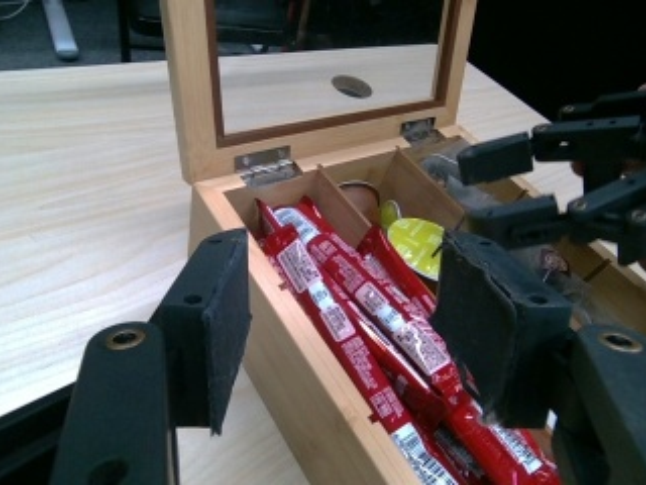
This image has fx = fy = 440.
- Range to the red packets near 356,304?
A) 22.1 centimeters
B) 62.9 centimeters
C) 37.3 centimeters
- A
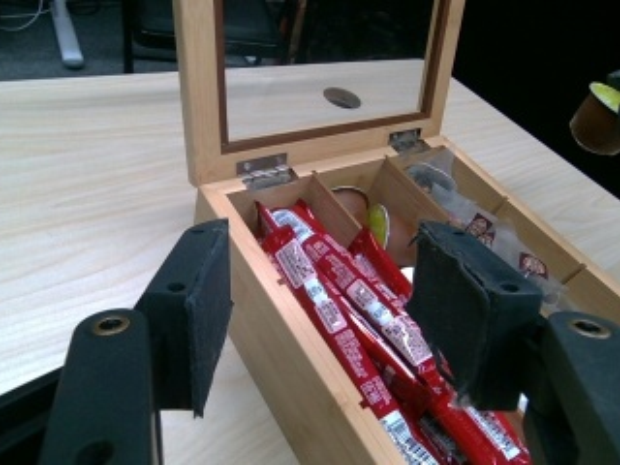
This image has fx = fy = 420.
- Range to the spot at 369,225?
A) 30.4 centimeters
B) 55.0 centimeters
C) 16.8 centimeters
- A
